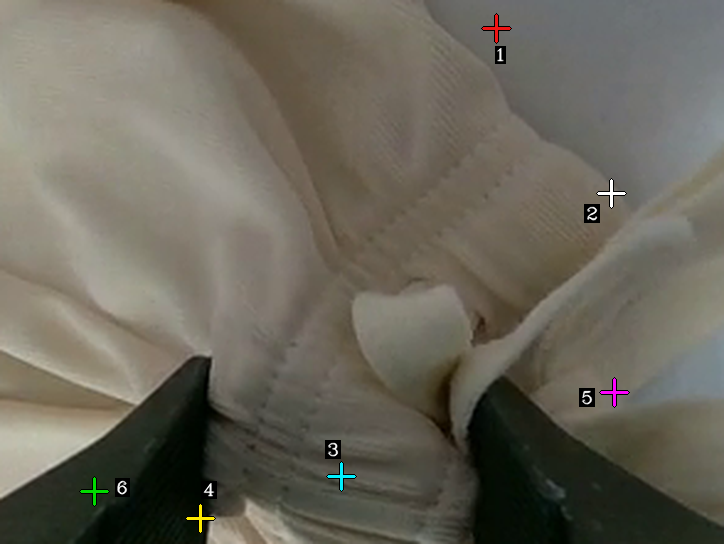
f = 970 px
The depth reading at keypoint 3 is 133mm.
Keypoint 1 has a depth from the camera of 158mm.
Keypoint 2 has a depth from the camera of 155mm.
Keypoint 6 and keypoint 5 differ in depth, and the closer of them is keypoint 6.
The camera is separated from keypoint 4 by 133mm.
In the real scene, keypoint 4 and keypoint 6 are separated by 41mm, point to point.
